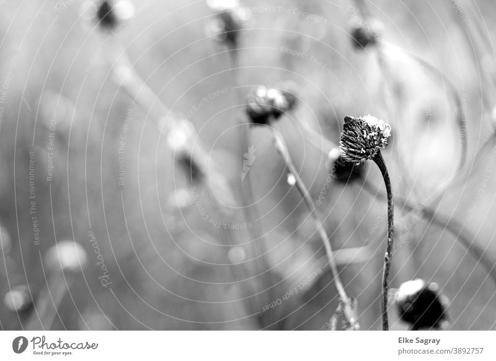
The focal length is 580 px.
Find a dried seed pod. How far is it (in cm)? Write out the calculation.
Pixel: (421, 304)
Opposite edges: (400, 286), (441, 324)
Size in pixels = sqrt((441 - 400)^2 + (324 - 286)^2) = 56 px
True size ≈ 1.7 cm
Depth = focal length * true size / size in pixels = 580 * 1.7 / 56 = 17.6 cm
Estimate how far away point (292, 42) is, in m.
0.22
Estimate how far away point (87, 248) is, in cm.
21.3
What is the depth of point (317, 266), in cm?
20.9
